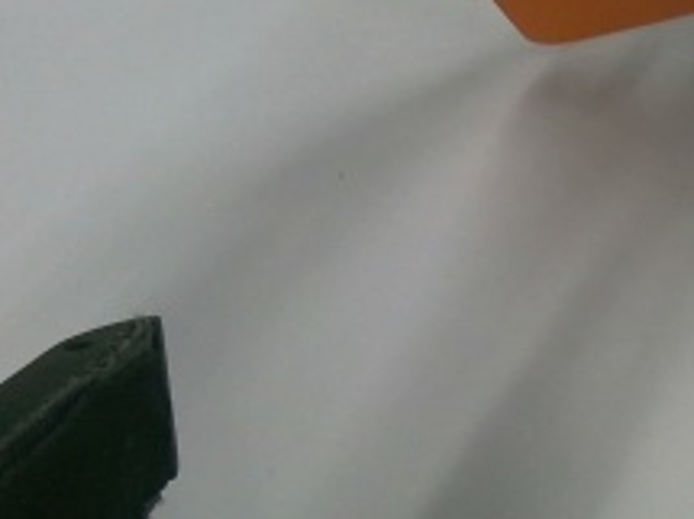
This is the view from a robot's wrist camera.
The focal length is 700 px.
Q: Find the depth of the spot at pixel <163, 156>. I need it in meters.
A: roughly 0.216 meters
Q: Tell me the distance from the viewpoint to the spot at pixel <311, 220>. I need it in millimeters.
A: roughly 203 millimeters
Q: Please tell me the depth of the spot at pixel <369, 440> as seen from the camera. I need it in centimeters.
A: roughly 17.3 centimeters
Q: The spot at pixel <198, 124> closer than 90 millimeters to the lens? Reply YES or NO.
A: NO
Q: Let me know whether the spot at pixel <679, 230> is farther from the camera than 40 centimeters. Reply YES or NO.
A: NO
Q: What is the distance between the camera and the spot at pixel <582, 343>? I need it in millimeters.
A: roughly 180 millimeters
